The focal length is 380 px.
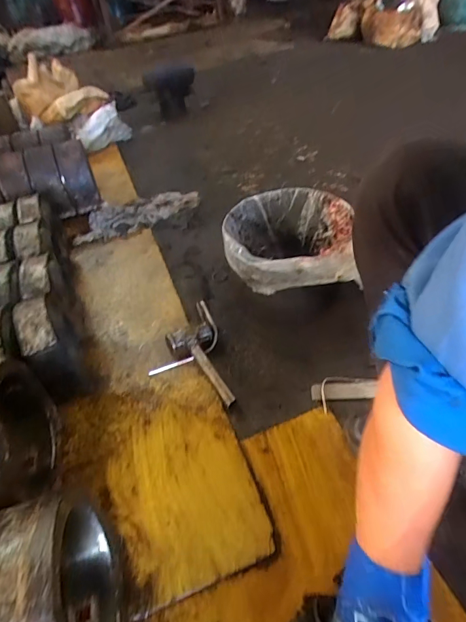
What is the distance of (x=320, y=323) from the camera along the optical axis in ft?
2.845

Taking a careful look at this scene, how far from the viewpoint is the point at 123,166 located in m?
1.713

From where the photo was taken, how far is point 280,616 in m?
0.496

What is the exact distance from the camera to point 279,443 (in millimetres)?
662

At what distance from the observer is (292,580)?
522 millimetres

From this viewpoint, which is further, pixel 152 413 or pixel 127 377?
pixel 127 377

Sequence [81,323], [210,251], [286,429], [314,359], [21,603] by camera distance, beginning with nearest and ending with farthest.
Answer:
[21,603]
[286,429]
[314,359]
[81,323]
[210,251]

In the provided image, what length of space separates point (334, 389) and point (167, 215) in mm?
833

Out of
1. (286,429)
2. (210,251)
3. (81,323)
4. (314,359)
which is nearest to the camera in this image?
(286,429)

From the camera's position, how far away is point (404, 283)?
0.335 metres

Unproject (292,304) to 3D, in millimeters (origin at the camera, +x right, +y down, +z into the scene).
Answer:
(134, -14, 857)

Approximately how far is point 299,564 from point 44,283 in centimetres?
67.0

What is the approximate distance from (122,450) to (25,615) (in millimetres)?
358

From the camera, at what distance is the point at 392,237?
15.60 inches

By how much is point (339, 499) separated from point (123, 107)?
2423 millimetres

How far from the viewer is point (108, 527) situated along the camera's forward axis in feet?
1.952

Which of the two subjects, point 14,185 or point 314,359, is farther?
point 14,185

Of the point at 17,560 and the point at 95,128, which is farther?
the point at 95,128

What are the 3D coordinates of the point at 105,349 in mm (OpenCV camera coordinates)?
(-289, 87, 860)

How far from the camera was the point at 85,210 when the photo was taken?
131.1cm

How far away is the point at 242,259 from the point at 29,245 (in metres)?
0.499

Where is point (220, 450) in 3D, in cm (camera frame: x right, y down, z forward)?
(-2.1, 24.1, 65.7)

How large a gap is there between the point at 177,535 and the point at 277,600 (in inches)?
6.48
